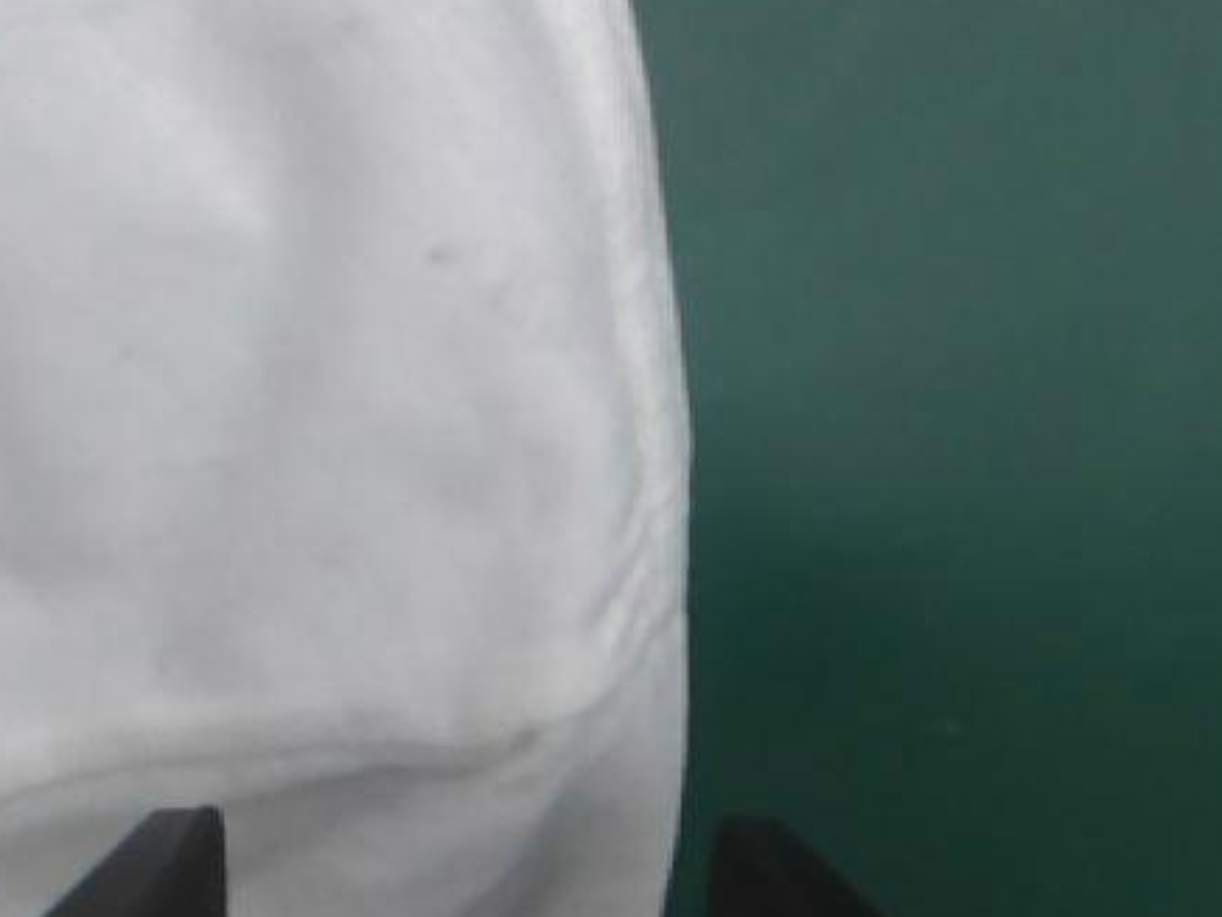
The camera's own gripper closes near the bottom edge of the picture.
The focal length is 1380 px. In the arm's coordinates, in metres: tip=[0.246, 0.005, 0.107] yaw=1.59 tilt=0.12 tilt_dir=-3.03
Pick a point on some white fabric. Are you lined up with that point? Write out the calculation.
White fabric: pixel (121, 363)
Spot straight below the gripper: (467, 772)
Error right in the image ≈ -0.037 m
Error up in the image ≈ 0.044 m
Image right, in the arm's axes = (cos(yaw), sin(yaw)) = (cos(1.59), sin(1.59)) = (-0.019, 1.000)
Image up, in the arm's axes = (-sin(yaw), cos(yaw)) = (-1.000, -0.019)
Move = error right × image right + error up × image up = -0.037 × (-0.019, 1.000) + 0.044 × (-1.000, -0.019) = (-0.043, -0.038) m
New position = tip + move = (0.246, 0.005) + (-0.043, -0.038) = (0.203, -0.033) m
Distance to move = √((-0.043)² + (-0.038)²) = 0.057 m
Lined up (within 0.02 m)? 0.057 ≥ 0.02, so no
